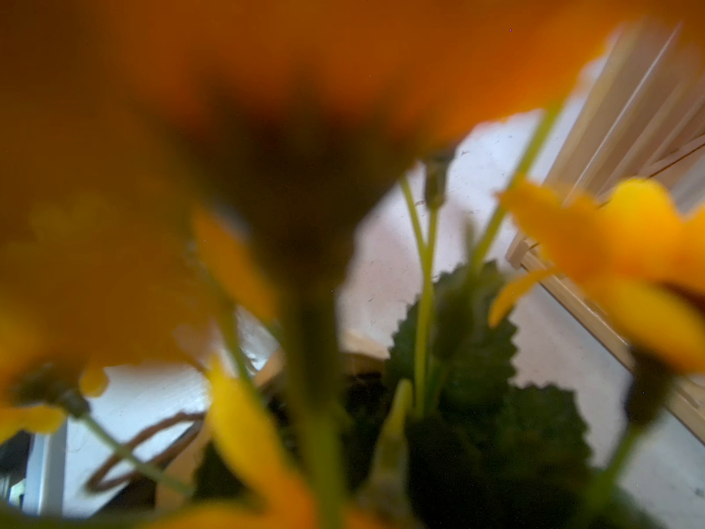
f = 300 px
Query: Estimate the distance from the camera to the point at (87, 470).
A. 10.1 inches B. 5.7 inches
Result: B. 5.7 inches
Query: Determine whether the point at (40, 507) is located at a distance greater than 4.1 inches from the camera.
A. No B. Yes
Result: B. Yes
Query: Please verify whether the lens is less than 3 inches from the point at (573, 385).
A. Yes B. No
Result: B. No
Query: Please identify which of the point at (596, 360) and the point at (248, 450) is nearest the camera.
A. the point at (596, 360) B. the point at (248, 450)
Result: B. the point at (248, 450)
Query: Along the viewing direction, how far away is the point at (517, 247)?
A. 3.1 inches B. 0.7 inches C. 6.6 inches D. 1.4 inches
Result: C. 6.6 inches
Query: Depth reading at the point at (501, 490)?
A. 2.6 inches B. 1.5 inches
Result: A. 2.6 inches
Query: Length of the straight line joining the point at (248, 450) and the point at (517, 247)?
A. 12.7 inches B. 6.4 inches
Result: B. 6.4 inches
